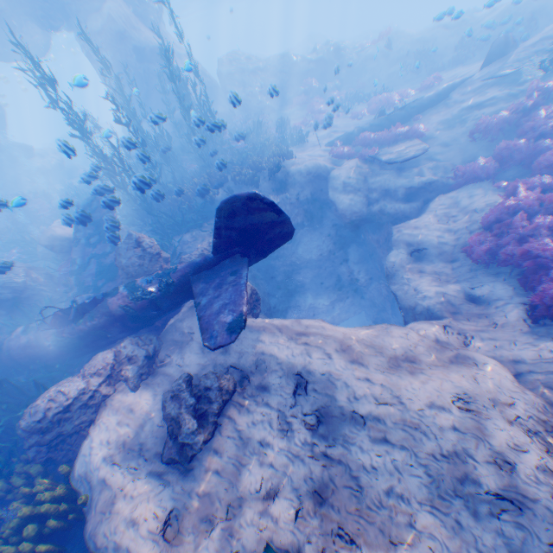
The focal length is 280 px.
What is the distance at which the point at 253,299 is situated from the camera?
8.27m

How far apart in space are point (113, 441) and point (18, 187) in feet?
98.8

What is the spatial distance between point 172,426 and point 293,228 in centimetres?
479

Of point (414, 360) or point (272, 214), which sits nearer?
point (414, 360)

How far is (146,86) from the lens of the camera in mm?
21391

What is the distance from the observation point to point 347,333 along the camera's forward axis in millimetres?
6250

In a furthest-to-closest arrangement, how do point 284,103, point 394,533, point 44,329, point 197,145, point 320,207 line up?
1. point 284,103
2. point 320,207
3. point 197,145
4. point 44,329
5. point 394,533

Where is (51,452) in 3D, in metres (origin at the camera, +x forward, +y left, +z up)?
(6.17, 5.02, -3.92)

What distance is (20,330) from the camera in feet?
27.3

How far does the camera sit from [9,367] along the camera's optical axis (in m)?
8.47

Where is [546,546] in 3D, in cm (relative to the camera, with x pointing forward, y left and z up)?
(324, -317, -317)

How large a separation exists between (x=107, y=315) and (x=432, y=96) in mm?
18917

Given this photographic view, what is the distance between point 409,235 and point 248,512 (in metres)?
9.09

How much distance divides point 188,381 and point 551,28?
73.1ft

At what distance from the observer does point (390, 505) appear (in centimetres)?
393

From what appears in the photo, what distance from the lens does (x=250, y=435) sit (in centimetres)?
527

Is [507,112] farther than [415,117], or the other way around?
[415,117]

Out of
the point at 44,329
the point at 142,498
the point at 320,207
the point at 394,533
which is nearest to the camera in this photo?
the point at 394,533

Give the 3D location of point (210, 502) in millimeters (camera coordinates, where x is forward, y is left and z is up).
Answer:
(4703, 1124, -3843)

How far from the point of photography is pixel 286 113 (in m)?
23.2

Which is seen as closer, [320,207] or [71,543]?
[71,543]

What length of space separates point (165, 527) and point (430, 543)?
3.85 meters

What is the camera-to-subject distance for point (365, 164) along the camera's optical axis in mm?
13805
